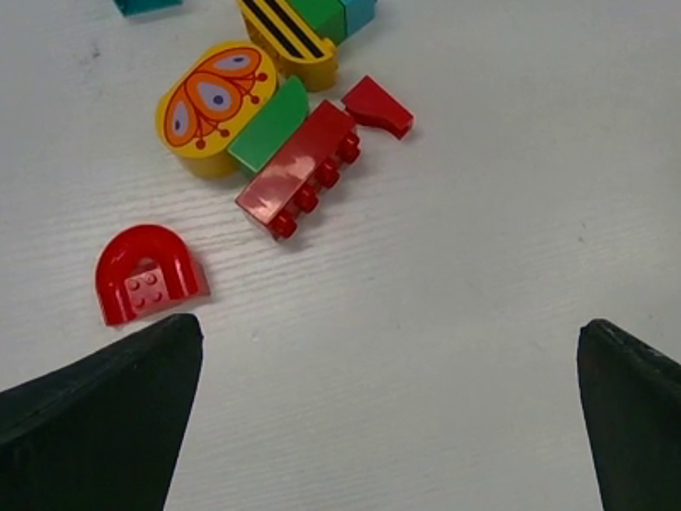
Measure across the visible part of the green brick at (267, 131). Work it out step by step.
Real span ≈ 4.6 cm
Edges: (238, 164), (305, 89)
Span in the image = sqrt((305 - 238)^2 + (164 - 89)^2) = 101 px
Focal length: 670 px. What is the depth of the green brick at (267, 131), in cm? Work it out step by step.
Depth = focal length * real span / span in the image = 670 * 4.6 / 101 = 30.5 cm
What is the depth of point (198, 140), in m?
0.297
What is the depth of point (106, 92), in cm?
33.2
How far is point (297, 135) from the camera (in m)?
0.300
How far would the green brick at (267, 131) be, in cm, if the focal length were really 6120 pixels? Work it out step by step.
Depth = focal length * real span / span in the image = 6120 * 4.6 / 101 = 278.7 cm
